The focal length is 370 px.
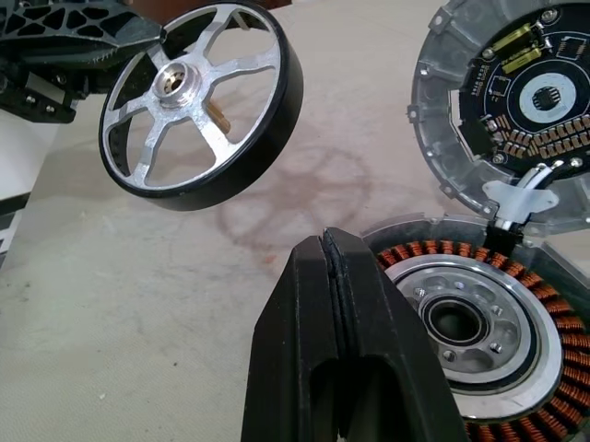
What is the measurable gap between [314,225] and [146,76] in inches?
4.21

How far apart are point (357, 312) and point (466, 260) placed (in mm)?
89

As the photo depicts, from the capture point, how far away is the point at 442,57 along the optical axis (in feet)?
0.43

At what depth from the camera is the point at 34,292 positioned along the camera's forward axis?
0.18 meters

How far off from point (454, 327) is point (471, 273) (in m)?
0.02

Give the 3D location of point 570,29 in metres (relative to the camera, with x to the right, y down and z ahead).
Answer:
(0.082, -0.056, 0.105)

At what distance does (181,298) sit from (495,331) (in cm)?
12.8

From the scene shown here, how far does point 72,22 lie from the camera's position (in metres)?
0.15

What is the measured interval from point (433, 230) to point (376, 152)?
101 mm

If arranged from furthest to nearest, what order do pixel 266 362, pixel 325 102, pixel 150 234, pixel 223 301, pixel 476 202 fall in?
1. pixel 325 102
2. pixel 150 234
3. pixel 223 301
4. pixel 476 202
5. pixel 266 362

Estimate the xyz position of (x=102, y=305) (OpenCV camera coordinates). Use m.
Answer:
(-0.089, 0.040, 0.172)

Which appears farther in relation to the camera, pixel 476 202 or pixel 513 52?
pixel 476 202

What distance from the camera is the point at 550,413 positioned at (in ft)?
0.33

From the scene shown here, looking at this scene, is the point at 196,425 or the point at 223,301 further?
the point at 223,301

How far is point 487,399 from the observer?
10.1cm

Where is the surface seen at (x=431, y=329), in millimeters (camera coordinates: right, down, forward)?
(46, 35, 118)

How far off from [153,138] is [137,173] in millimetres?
15

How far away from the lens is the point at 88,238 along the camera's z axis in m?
0.21

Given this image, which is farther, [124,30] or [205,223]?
[205,223]

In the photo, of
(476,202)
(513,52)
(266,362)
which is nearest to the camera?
(266,362)

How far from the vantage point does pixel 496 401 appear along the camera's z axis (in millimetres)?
101

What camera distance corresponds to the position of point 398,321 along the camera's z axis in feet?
0.21

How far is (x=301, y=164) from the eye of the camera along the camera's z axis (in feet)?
0.78
